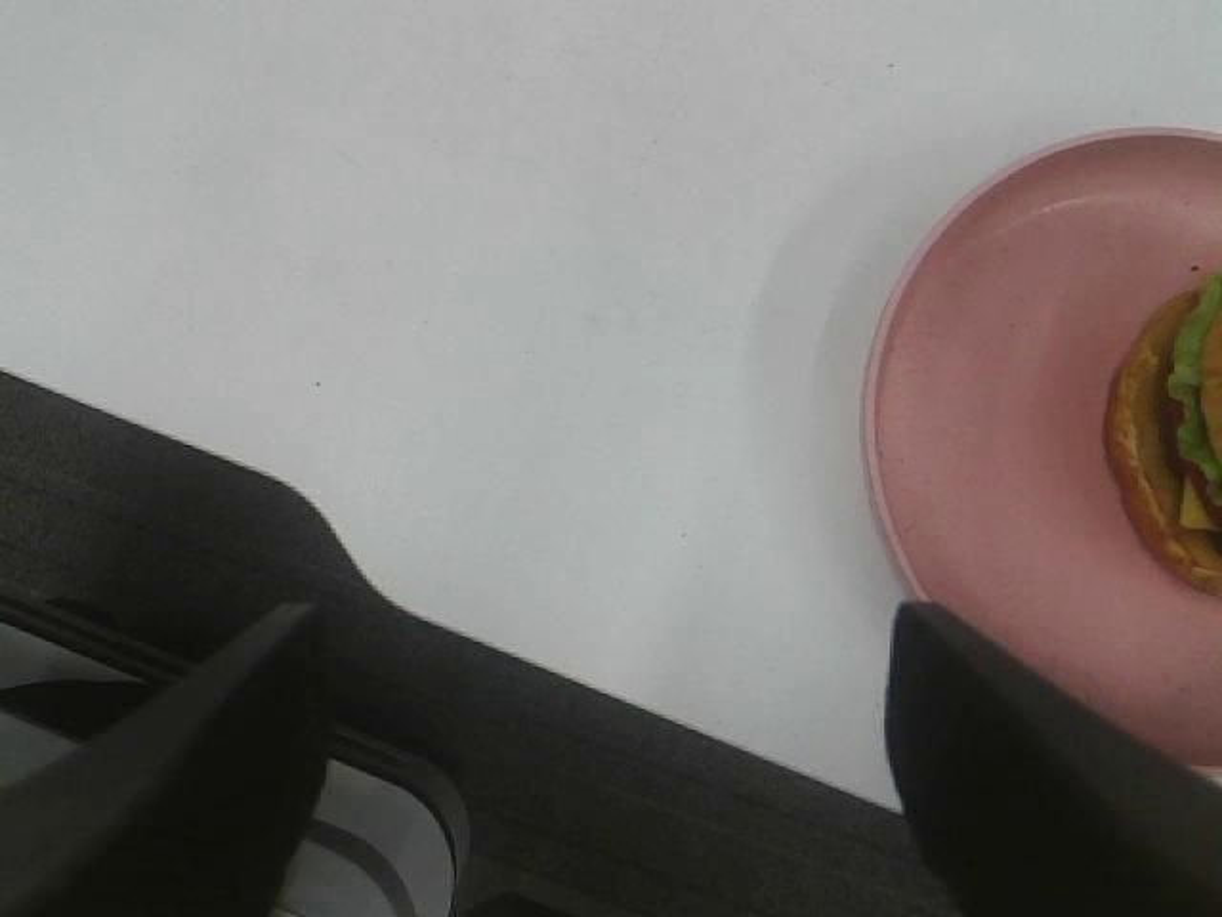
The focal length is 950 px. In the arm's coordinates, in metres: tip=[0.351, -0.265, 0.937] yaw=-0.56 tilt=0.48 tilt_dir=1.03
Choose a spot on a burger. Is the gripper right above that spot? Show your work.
Burger: pixel (1180, 444)
Spot straight below the gripper: (602, 584)
Error right in the image ≈ 0.160 m
Error up in the image ≈ 0.042 m
Image right, in the arm's axes = (cos(yaw), sin(yaw)) = (cos(-0.56), sin(-0.56)) = (0.847, -0.531)
Image up, in the arm's axes = (-sin(yaw), cos(yaw)) = (0.531, 0.847)
Move = error right × image right + error up × image up = 0.160 × (0.847, -0.531) + 0.042 × (0.531, 0.847) = (0.158, -0.049) m
Target = tip + move = (0.351, -0.265) + (0.158, -0.049) = (0.509, -0.314) m
Distance to move = √(0.158² + (-0.049)²) = 0.165 m
Lined up (within 0.02 m)? 0.165 ≥ 0.02, so no
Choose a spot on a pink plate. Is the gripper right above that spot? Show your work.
Pink plate: pixel (993, 421)
Spot straight below the gripper: (602, 584)
Error right in the image ≈ 0.130 m
Error up in the image ≈ 0.054 m
Image right, in the arm's axes = (cos(yaw), sin(yaw)) = (cos(-0.56), sin(-0.56)) = (0.847, -0.531)
Image up, in the arm's axes = (-sin(yaw), cos(yaw)) = (0.531, 0.847)
Move = error right × image right + error up × image up = 0.130 × (0.847, -0.531) + 0.054 × (0.531, 0.847) = (0.139, -0.023) m
Target = tip + move = (0.351, -0.265) + (0.139, -0.023) = (0.490, -0.288) m
Distance to move = √(0.139² + (-0.023)²) = 0.141 m
Lined up (within 0.02 m)? 0.141 ≥ 0.02, so no
